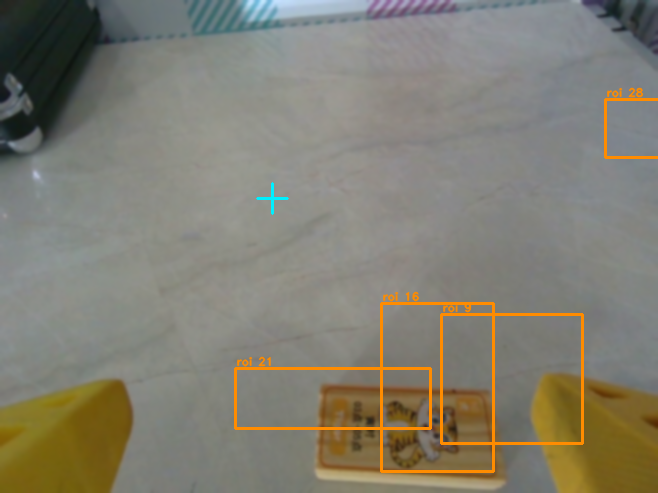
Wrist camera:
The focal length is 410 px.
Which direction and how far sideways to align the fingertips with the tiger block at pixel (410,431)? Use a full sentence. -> To be in line with the tiger block at pixel (410,431), the fingertips should slide 2.7 centimetres right.
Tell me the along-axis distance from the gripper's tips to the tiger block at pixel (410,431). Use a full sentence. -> In the pointing direction, the distance still to close between the jaws and the tiger block at pixel (410,431) is 2.7 centimetres.
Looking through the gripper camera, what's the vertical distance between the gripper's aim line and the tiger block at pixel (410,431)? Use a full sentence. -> In the gripper's frame, the tiger block at pixel (410,431) sits relative to its pointing line, up or down, at 4.3 centimetres down.
